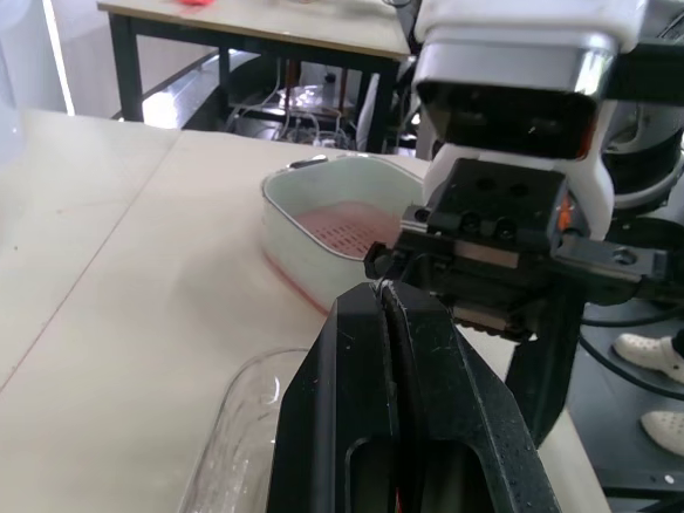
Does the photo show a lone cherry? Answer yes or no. No.
Checking: how far is the beige worktop at [101, 286] from my camera right now in cm? Don't guess: give "unknown" if it isn't shown. 37.4
how far is it the tape measure at [499, 159] to the spot at pixel [26, 240]
Answer in cm. Don't guess: give "unknown" if it isn't shown. unknown
How far does the camera sit from the spot at pixel [525, 238] in cm? 12.9
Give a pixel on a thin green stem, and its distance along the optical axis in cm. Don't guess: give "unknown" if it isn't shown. unknown
